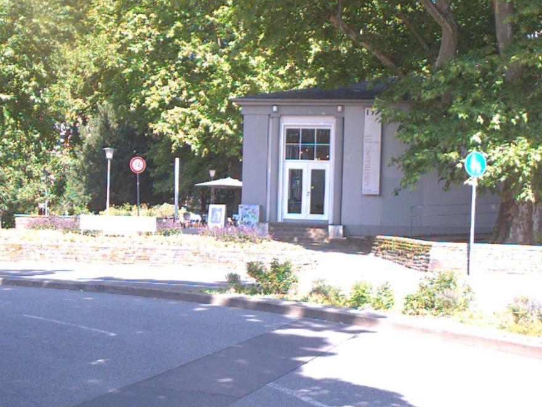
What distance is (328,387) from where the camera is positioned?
932 cm

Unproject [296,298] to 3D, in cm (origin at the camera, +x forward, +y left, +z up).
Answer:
(1660, -42, -151)

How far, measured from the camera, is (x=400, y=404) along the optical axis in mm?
8460

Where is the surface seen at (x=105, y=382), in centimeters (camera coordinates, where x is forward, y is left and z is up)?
(938, 158, -162)

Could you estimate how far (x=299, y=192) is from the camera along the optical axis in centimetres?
4584

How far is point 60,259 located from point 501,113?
43.3 feet

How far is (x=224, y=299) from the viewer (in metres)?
17.1

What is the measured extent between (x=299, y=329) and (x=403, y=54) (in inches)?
890

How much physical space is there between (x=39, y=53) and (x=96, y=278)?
1862 centimetres

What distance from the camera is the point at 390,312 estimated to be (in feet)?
47.4

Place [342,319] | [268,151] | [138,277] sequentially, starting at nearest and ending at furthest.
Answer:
[342,319] → [138,277] → [268,151]

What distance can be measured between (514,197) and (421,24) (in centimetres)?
909

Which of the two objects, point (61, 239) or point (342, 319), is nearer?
point (342, 319)

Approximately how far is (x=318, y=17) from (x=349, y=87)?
3227 mm

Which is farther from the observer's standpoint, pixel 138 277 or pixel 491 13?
pixel 491 13

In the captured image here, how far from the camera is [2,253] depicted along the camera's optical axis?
93.3 ft

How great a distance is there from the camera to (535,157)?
28572 millimetres

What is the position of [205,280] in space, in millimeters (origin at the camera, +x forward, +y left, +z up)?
(21031, 1404, -1561)

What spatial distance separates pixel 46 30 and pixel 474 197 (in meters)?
16.9

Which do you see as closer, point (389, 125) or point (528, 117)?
point (528, 117)

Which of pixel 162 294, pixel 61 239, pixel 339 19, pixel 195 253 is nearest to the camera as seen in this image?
pixel 162 294

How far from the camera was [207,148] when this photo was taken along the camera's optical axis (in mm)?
70699

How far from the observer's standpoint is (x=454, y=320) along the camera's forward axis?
535 inches
